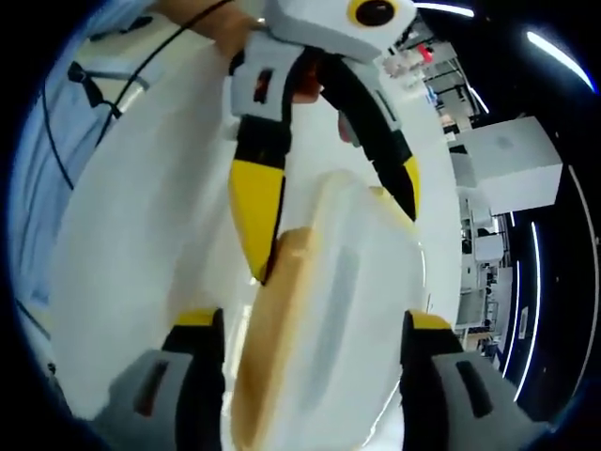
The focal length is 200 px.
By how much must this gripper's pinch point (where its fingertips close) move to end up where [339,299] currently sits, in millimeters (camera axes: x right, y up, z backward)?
(16, -14, -55)

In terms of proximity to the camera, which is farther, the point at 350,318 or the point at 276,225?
the point at 350,318

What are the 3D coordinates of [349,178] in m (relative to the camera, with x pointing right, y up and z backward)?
(0.043, 0.055, -0.217)

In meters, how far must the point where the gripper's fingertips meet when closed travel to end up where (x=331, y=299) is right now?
0.051

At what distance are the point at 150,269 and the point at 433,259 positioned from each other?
1.661 feet

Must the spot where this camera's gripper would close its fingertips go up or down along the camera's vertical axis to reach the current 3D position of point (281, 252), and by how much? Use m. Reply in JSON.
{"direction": "up", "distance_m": 0.045}

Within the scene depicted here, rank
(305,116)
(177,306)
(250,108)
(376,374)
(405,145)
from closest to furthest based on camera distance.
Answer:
1. (250,108)
2. (177,306)
3. (405,145)
4. (305,116)
5. (376,374)

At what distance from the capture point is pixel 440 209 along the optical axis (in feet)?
1.730

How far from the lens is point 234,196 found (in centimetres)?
7.7

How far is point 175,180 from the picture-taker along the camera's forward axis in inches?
4.02

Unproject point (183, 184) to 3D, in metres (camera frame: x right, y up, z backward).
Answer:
(-0.083, 0.028, -0.106)

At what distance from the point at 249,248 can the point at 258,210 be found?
16 mm

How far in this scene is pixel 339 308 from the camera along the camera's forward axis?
182 mm

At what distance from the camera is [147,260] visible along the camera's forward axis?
0.282ft

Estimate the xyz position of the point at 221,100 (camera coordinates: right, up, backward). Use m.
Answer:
(-0.074, 0.105, -0.125)

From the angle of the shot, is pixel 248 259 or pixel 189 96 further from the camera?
pixel 189 96

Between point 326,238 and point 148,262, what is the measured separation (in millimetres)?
146

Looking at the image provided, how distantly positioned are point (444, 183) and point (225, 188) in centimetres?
81.7

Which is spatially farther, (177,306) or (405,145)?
(405,145)

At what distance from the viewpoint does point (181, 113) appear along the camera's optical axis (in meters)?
0.104

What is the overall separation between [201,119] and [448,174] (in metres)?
1.074

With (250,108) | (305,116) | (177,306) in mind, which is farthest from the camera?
(305,116)

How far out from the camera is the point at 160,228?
0.094 meters

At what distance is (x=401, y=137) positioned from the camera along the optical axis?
0.124 m

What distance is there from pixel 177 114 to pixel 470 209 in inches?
121.19

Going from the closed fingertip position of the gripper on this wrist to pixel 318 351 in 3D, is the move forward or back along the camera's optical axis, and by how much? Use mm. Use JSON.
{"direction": "forward", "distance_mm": 31}

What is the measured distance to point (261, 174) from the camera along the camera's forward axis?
0.078m
